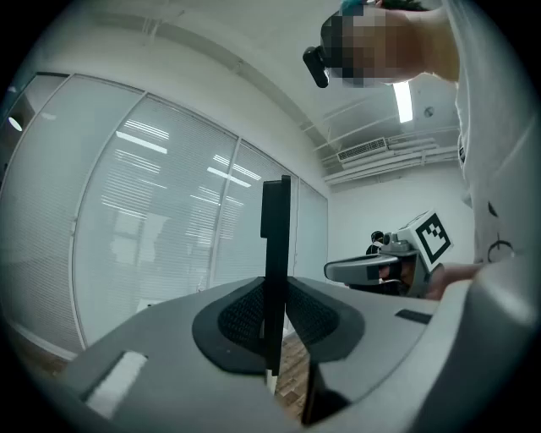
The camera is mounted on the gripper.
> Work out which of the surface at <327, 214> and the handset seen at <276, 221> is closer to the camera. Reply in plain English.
The handset seen at <276, 221>, it seems.
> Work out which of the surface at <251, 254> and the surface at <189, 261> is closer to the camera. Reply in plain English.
The surface at <189, 261>, it seems.
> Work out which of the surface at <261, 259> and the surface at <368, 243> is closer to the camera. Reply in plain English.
The surface at <261, 259>, it seems.
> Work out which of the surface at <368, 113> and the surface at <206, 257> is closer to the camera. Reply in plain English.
The surface at <206, 257>, it seems.
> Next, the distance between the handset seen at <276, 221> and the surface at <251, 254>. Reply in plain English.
Approximately 1.25 metres.
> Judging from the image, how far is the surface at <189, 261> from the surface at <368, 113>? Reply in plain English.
Roughly 3.39 metres in a straight line.
